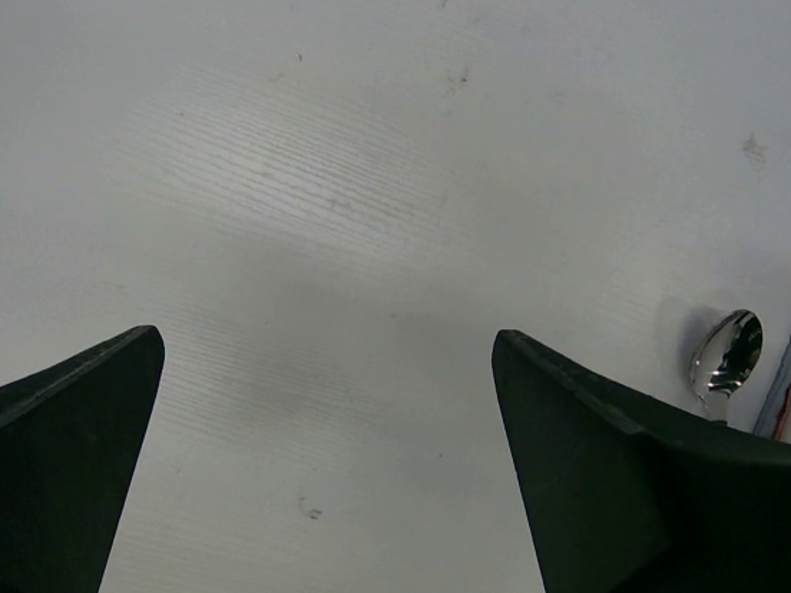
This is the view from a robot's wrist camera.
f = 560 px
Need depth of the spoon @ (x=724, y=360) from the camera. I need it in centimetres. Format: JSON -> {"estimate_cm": 33.3}
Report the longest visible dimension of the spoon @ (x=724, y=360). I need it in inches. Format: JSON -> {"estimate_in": 2.6}
